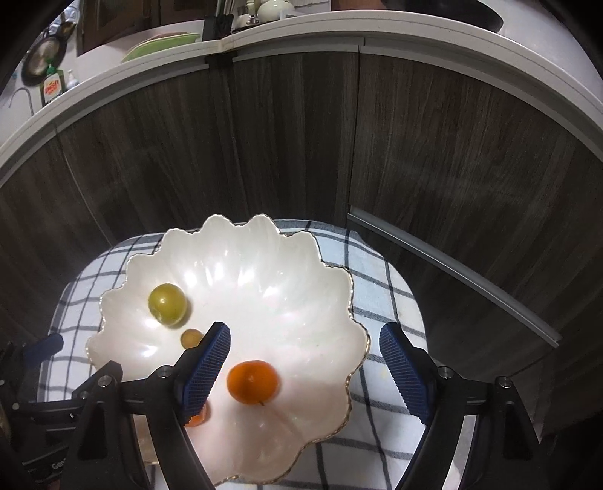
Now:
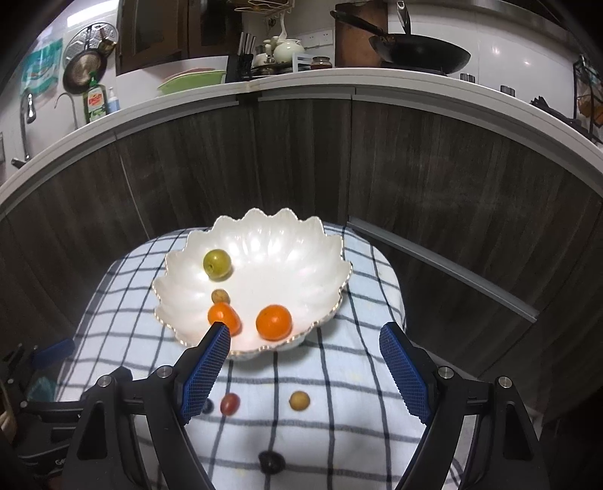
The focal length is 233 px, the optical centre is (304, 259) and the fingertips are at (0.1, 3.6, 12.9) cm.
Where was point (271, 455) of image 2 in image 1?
out of view
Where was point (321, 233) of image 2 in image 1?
[316, 261]
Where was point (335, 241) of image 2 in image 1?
[339, 279]
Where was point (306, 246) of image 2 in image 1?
[293, 277]
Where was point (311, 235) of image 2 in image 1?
[300, 262]
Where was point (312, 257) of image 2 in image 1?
[302, 294]
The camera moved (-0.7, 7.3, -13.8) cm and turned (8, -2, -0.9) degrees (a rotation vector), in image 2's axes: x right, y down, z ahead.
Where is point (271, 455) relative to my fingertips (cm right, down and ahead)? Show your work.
Match in image 1: out of view, so can't triangulate
Depth by eye ≈ 16.1 cm
Right of the camera ≈ -3.2 cm
Down from the camera ≈ 18.6 cm
From the fingertips = (right, down, depth) − fingertips = (-3.2, 18.6, 16.1) − (0.1, 3.6, 12.9) = (-3.3, 15.0, 3.2) cm
Would the fingertips close on that exact spot? no
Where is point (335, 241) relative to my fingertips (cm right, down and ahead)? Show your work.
Match in image 1: (339, 279)
Lens distortion: small
Without the rotation = (339, 279) rotated by (-8, 2, 0.9) degrees = (348, 313)
Disparity in y = 313 − 241 = 72 px
Pixels from centre = 313 − 259 = 54 px
Depth = (focal length × move down − pixels from centre × move ahead) ÷ disparity = (233 × 7.3 − 54 × (-13.8)) ÷ 72 = (1700.9 − (-745.2)) ÷ 72 = 2446.1 ÷ 72 = 34.0 cm
Right of the camera = (x − centre x) × depth ÷ focal length = (335 − 304) × 34.0 ÷ 233 = 4.5 cm
Down from the camera = (y − centre y) × depth ÷ focal length = (241 − 259) × 34.0 ÷ 233 = -2.6 cm
From the fingertips = (right, down, depth) − fingertips = (4.5, -2.6, 34.0) − (0.1, 3.6, 12.9) = (4.4, -6.2, 21.1) cm
Would the fingertips close on that exact spot? no
